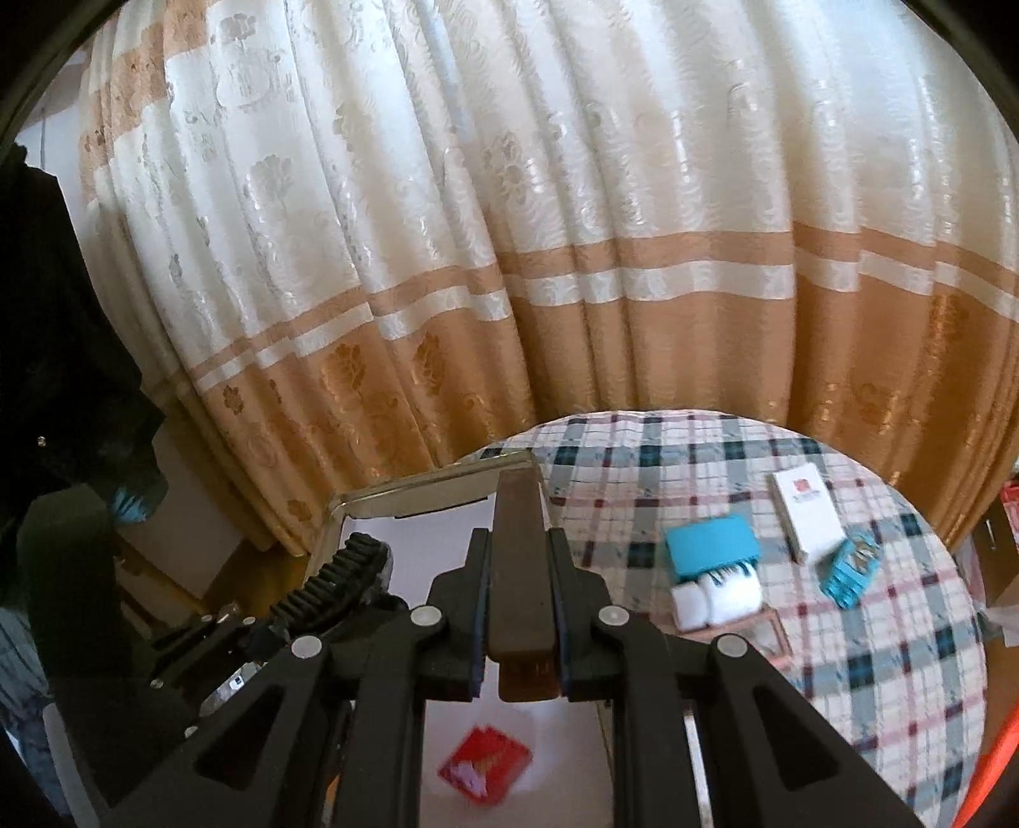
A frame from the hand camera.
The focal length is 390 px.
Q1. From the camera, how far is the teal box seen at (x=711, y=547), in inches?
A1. That's 9.1 inches.

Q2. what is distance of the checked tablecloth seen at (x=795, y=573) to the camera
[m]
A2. The depth is 0.219 metres.

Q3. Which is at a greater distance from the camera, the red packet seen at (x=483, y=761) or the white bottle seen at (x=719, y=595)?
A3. The white bottle is further.

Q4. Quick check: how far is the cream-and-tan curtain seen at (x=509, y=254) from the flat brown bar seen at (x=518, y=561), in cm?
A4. My estimate is 38.9 centimetres.

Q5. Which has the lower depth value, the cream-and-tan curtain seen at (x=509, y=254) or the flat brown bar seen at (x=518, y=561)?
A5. The flat brown bar, it seems.

